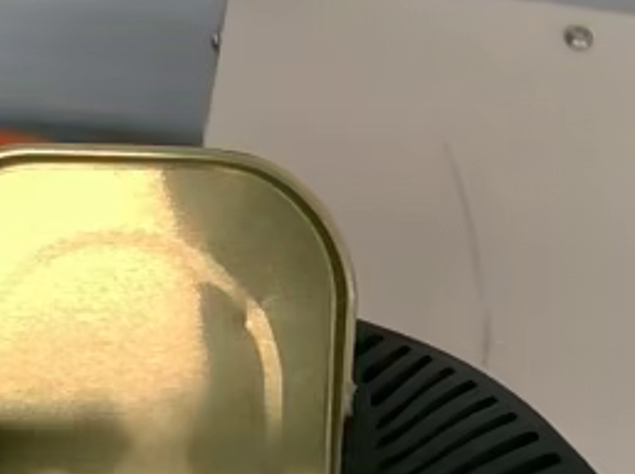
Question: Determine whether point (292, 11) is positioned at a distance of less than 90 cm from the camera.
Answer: yes

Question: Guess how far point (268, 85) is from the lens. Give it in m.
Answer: Approximately 0.455 m.

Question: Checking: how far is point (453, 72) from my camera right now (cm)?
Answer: 47.5 cm from the camera.

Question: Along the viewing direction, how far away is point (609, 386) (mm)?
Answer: It's about 408 mm away.

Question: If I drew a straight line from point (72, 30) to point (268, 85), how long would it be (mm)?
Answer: I get 209 mm.

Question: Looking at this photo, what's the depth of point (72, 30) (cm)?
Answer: Depth: 60.6 cm.

